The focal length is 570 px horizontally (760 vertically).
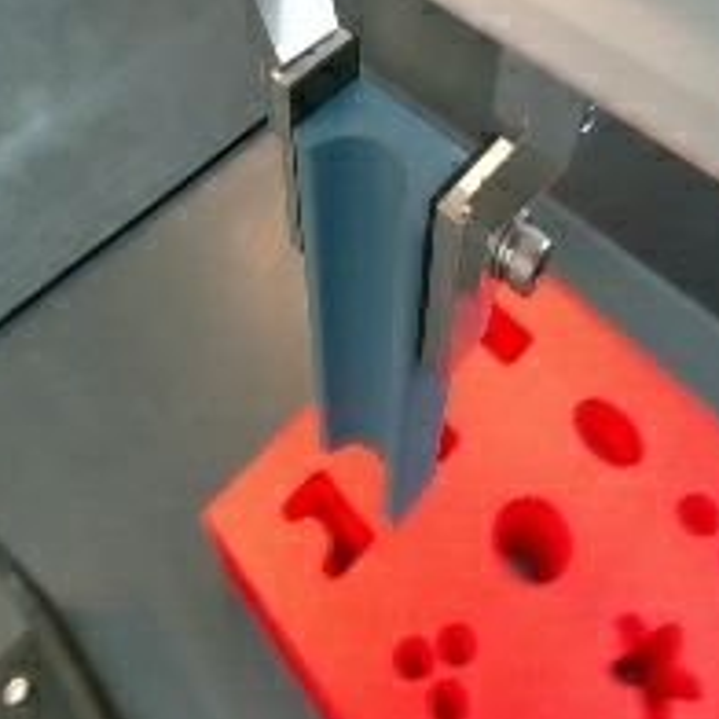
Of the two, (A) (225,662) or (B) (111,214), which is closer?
(A) (225,662)

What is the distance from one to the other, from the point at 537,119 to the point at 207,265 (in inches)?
14.03

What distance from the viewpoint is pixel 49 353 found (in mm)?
391

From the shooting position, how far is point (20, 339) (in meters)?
0.397

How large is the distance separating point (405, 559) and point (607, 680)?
3.78 inches

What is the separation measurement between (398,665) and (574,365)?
0.532ft

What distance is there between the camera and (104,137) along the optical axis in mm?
439

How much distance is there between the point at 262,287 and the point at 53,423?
6.08 inches

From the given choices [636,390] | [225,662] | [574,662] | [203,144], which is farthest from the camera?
[203,144]

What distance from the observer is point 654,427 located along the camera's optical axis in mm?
305

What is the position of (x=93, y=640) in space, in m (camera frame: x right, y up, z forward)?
(-0.143, -0.114, 0.299)

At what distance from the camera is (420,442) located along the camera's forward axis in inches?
6.24

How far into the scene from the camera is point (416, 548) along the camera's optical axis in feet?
0.896

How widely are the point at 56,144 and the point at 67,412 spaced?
0.158 meters

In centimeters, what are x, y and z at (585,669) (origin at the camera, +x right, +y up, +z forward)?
(9.9, -10.3, 24.7)

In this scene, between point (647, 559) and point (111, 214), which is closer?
point (647, 559)

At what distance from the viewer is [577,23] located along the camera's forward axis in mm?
78

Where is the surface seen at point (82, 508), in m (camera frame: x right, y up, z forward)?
(-0.166, -0.067, 0.336)

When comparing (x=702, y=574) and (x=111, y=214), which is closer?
(x=702, y=574)

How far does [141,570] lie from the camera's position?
0.318 metres

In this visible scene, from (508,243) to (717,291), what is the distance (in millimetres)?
359

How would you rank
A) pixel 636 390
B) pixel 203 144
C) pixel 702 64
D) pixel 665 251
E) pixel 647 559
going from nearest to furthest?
pixel 702 64
pixel 647 559
pixel 636 390
pixel 665 251
pixel 203 144

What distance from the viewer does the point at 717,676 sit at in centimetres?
24.5
